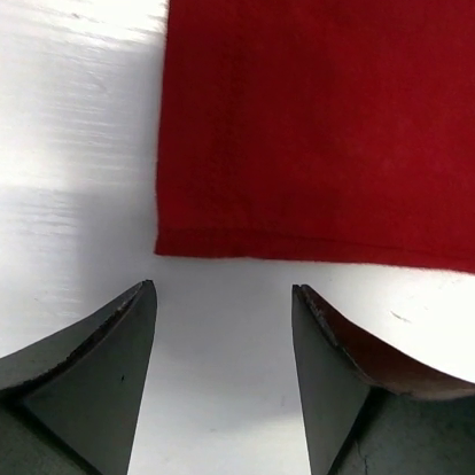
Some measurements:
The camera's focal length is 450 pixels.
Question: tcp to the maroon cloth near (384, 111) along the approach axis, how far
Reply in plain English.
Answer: To be level with the maroon cloth near (384, 111), the gripper must still advance 3.7 cm.

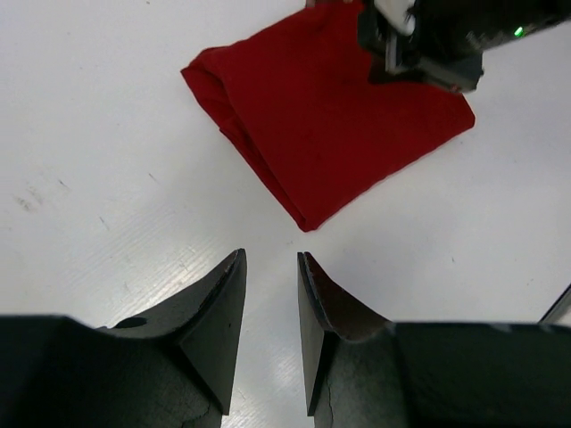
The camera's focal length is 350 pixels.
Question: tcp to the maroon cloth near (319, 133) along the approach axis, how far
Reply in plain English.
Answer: To be level with the maroon cloth near (319, 133), the gripper must still advance 21.8 cm.

